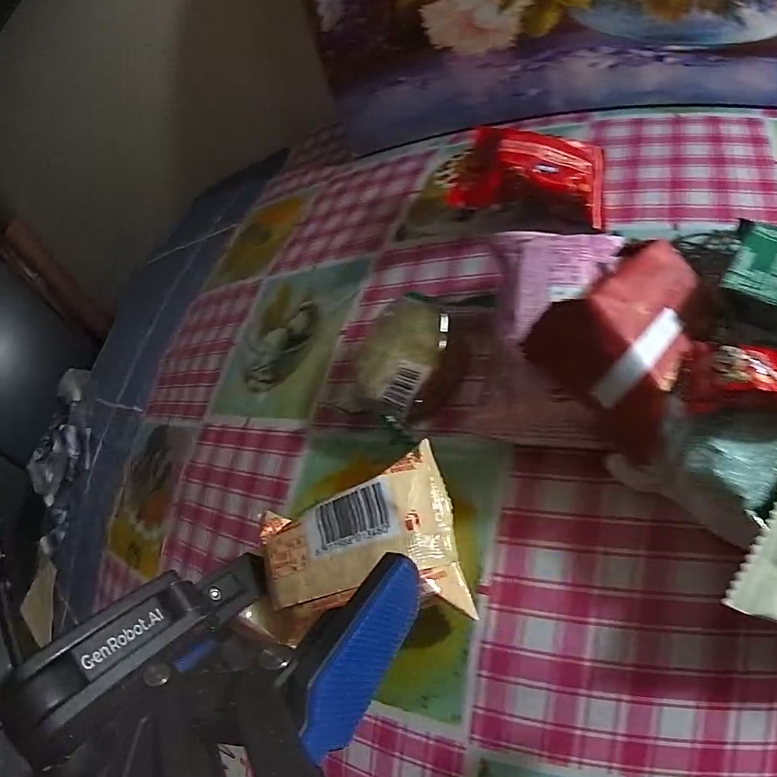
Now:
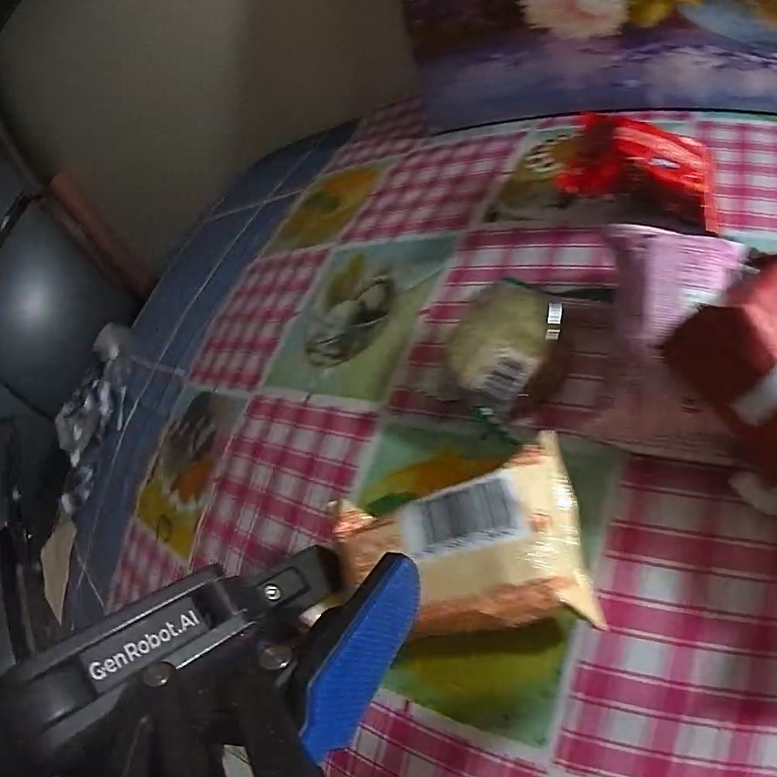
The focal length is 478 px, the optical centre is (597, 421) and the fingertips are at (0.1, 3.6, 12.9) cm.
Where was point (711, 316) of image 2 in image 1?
[562, 310]
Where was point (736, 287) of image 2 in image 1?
[601, 280]
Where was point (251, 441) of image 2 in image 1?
[202, 467]
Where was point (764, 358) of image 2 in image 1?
[616, 344]
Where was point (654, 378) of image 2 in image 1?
[522, 374]
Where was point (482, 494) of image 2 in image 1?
[363, 497]
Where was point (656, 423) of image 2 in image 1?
[529, 415]
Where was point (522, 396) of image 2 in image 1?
[417, 402]
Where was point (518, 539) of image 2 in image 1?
[392, 536]
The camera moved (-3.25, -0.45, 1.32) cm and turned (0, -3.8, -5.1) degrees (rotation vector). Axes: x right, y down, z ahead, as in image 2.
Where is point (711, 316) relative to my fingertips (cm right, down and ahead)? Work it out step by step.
In image 1: (562, 310)
Lens distortion: small
Corrected for the turn = (562, 310) rotated by (0, 3.8, 5.1) degrees = (604, 309)
Shift in x = 604 - 711 = -107 px
Pixels from centre = 604 - 597 = 7 px
Depth = (focal length · move right - pixels from centre · move ahead) / shift = (478 · (-3.25) - 7 · 1.32) / (-107) = (-1553.5 - 9.24) / (-107) = -1562.74 / (-107) = 14.6 cm
Right of the camera ≈ 3.6 cm
Down from the camera ≈ -3.3 cm
Offset = (right, down, depth) - fingertips = (3.6, -3.3, 14.6) - (0.1, 3.6, 12.9) = (3.5, -6.9, 1.7) cm
Between the fingers? no
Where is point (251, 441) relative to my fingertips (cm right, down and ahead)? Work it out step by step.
In image 1: (202, 467)
Lens distortion: too large to triangulate
Depth by eye ≈ 23.1 cm
Right of the camera ≈ -20.7 cm
Down from the camera ≈ 1.2 cm
Offset = (right, down, depth) - fingertips = (-20.7, 1.2, 23.1) - (0.1, 3.6, 12.9) = (-20.8, -2.4, 10.2) cm
Between the fingers? no
